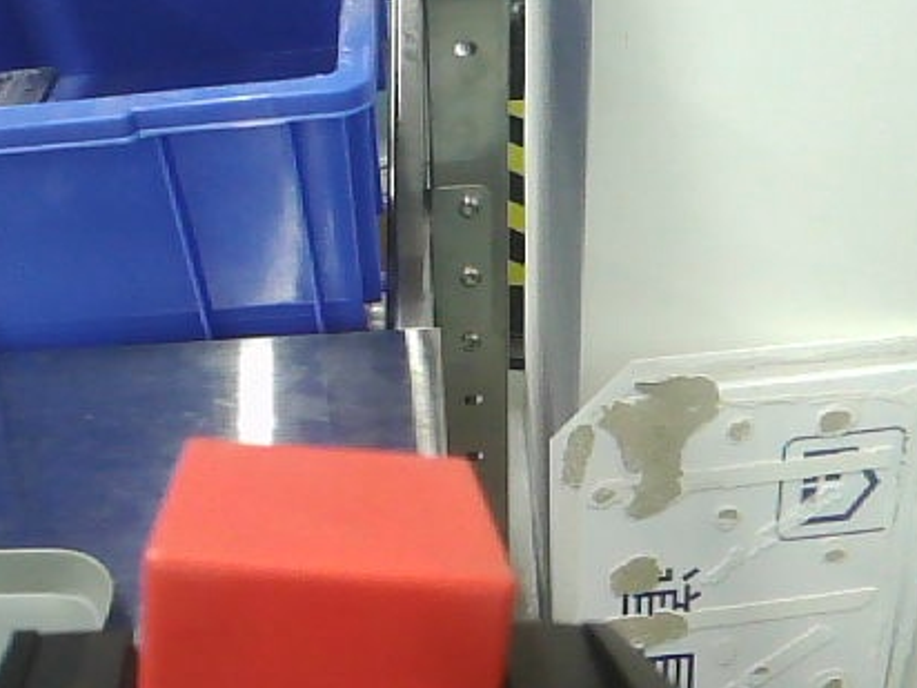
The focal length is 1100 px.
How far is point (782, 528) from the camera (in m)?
0.894
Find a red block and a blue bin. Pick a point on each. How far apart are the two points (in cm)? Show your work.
Red block: at (326, 620), depth ≈ 9.8 cm
Blue bin: at (188, 190), depth ≈ 56.6 cm
Offset across the image ≈ 14.4 cm
Depth offset = 56.6 − 9.8 = 46.8 cm
Straight-line distance = √(offset across the image² + depth offset²) = √(14.4² + 46.8²) = 49.0 cm
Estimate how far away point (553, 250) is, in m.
0.931
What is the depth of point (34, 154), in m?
0.555
